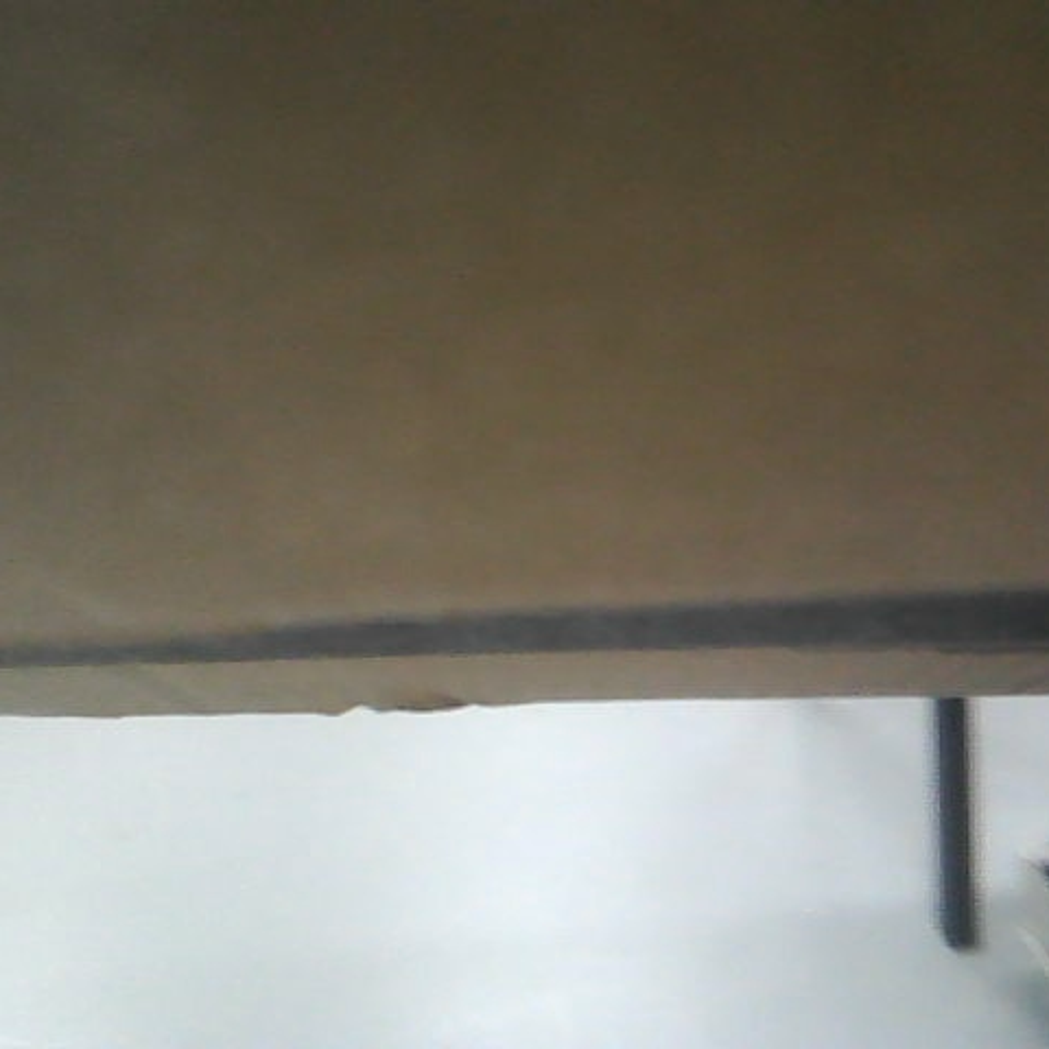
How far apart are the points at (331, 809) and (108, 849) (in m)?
0.29
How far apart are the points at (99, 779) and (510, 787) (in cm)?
59.1
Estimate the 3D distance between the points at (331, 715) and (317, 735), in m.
0.04
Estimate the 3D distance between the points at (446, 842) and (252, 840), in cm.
25.6
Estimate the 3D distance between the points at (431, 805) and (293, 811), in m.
0.19
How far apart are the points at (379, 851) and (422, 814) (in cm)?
8.4
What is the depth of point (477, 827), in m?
1.43
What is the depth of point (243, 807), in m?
1.48
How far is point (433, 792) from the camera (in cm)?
148.8
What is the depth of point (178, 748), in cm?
160.4
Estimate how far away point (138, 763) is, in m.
1.58
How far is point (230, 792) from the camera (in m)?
1.50
